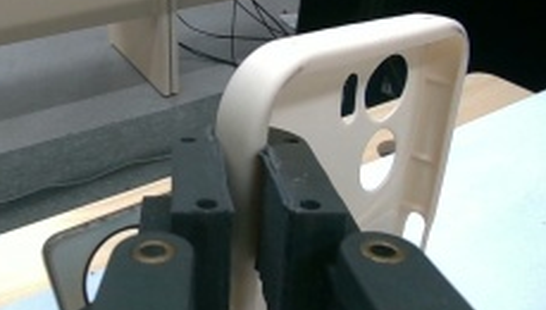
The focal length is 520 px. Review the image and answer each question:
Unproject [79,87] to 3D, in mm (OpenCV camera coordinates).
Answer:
(-746, -262, 1908)

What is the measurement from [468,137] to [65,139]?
138.5 centimetres

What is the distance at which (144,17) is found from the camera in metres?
1.68

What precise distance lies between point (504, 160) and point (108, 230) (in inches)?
17.14

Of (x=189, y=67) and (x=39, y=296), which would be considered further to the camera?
(x=189, y=67)

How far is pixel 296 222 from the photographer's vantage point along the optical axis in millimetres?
78

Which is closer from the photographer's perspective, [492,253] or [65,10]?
[492,253]

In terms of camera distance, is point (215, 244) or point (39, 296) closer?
point (215, 244)

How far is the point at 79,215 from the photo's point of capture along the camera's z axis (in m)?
0.46

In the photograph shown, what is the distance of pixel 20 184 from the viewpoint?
144.4 cm

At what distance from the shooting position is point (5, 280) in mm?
394

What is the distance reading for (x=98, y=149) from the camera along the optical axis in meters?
1.61

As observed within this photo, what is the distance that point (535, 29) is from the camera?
1273 millimetres

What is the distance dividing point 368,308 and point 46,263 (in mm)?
197

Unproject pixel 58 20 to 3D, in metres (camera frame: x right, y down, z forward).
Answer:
(-0.663, -0.418, 1.508)

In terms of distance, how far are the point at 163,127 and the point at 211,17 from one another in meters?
0.93

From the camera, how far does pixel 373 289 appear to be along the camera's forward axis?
0.217 feet
